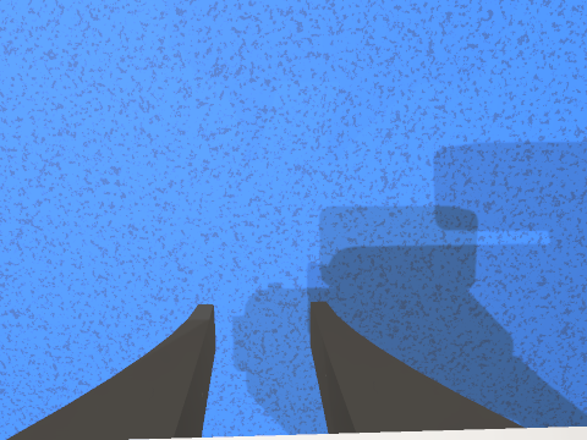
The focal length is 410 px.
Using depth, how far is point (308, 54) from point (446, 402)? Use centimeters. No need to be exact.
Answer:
11 centimeters or so.
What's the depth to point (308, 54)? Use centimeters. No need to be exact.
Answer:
Roughly 14 centimeters from the viewpoint.
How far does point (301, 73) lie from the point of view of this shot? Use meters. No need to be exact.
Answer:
That's 0.14 meters.
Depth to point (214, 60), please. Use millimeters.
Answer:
Roughly 134 millimeters from the viewpoint.
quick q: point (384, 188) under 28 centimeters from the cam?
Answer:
Yep
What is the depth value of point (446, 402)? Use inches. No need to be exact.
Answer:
Somewhere near 2 inches.
